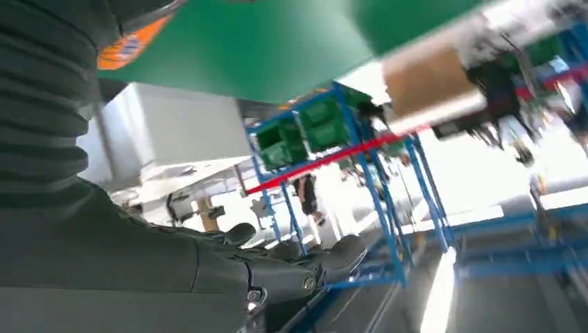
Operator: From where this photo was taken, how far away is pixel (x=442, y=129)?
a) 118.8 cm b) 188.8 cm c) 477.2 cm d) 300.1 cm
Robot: b)
